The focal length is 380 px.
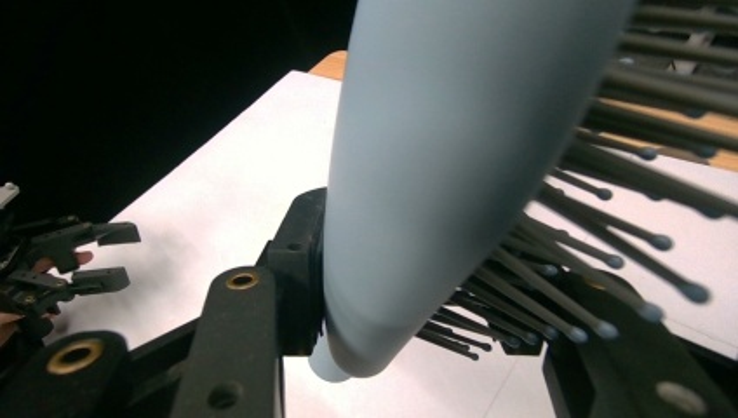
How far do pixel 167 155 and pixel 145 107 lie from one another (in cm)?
14.8

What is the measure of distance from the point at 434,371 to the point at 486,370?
0.037 m

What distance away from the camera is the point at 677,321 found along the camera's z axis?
9.94 inches

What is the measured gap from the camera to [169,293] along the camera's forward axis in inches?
15.83

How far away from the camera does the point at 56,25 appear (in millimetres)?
798

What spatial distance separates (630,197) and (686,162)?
0.200ft

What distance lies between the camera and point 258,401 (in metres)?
0.049

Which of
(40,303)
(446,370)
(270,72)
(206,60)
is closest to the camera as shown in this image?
(446,370)

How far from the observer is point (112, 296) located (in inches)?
16.67

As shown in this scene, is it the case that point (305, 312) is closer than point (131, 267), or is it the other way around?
point (305, 312)

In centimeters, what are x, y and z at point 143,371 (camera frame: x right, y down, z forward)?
(-3.7, 2.7, 6.2)

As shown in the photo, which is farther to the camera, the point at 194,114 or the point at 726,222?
the point at 194,114

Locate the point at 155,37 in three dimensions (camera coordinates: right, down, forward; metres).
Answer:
(-0.550, -0.443, 0.971)

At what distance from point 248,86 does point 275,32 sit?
21.8 centimetres

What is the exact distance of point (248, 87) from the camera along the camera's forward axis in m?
1.257

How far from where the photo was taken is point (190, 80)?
108.4 centimetres

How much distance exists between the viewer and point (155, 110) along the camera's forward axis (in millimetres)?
1020

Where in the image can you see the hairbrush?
(453,157)
